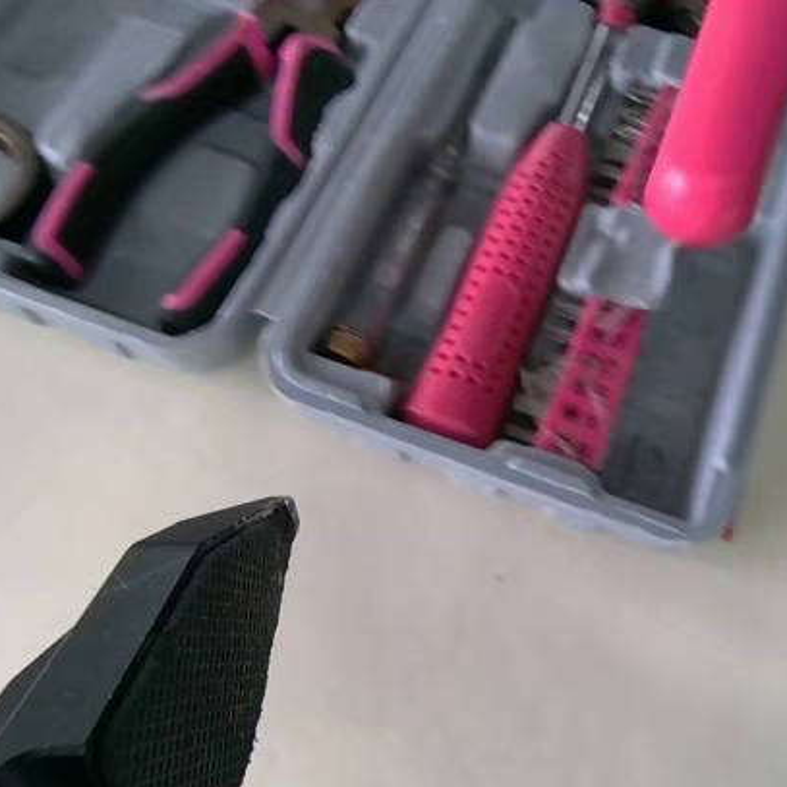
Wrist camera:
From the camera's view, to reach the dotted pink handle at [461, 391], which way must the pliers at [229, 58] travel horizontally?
Right
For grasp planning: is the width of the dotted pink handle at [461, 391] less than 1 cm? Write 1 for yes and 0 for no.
0
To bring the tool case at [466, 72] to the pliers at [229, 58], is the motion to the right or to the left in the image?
Left
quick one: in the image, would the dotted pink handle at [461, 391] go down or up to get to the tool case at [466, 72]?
Up
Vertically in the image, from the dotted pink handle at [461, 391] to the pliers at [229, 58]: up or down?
Up
